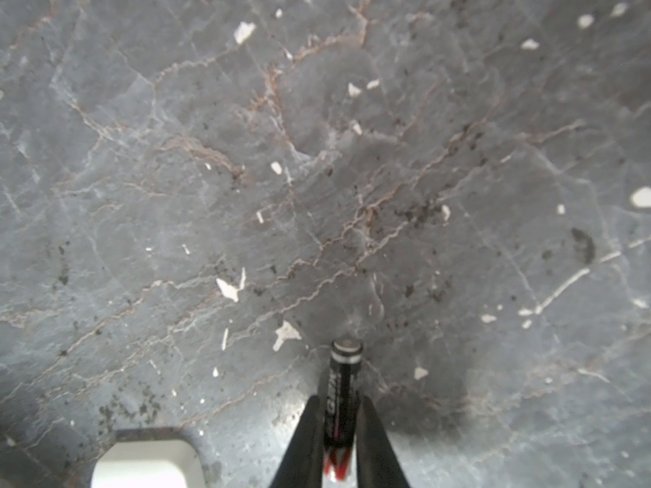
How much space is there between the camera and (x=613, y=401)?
79 millimetres

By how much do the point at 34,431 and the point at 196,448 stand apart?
7.7 centimetres

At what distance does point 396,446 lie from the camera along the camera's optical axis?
9.4 cm

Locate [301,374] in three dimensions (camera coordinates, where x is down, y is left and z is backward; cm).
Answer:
(4.3, 0.8, -9.8)

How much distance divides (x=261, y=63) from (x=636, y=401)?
146 mm

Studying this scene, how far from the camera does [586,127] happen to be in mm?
72

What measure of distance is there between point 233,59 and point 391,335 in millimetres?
95

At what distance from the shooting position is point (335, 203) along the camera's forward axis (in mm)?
89

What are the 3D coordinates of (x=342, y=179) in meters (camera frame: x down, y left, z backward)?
(-0.019, -0.005, -0.087)

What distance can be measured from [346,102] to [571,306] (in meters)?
0.087

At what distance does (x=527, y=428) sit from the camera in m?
0.085

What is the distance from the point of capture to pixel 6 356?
0.409 ft

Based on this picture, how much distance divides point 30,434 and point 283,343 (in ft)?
0.412

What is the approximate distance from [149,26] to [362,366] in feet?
0.406

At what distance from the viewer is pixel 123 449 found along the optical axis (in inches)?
4.45

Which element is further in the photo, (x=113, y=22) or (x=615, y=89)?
(x=113, y=22)

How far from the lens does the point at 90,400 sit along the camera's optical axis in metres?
0.119

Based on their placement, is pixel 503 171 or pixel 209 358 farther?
pixel 209 358

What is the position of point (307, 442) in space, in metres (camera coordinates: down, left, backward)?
(0.047, 0.004, -0.071)

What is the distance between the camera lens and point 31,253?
0.377ft

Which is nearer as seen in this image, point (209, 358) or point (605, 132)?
point (605, 132)
